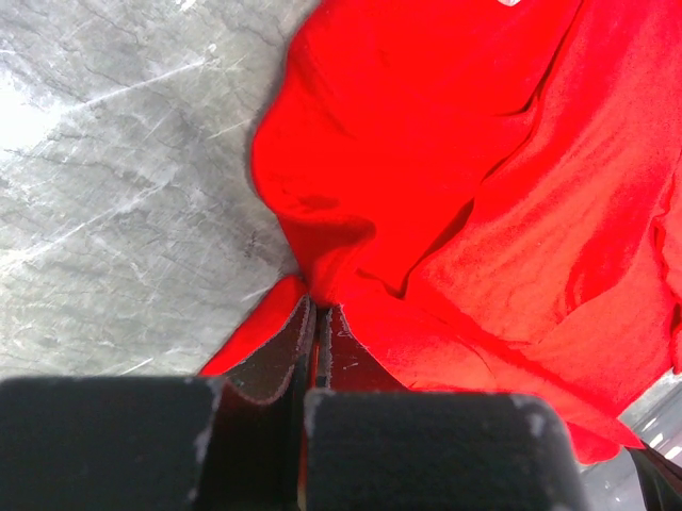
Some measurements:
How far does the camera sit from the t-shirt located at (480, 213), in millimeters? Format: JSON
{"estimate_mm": 218}
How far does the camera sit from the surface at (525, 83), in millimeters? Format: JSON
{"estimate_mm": 192}
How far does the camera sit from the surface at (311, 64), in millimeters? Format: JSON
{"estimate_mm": 145}
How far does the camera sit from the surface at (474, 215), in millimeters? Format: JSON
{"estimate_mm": 218}
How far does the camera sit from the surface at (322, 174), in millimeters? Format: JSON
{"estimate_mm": 177}
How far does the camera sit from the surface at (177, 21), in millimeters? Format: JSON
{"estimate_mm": 129}
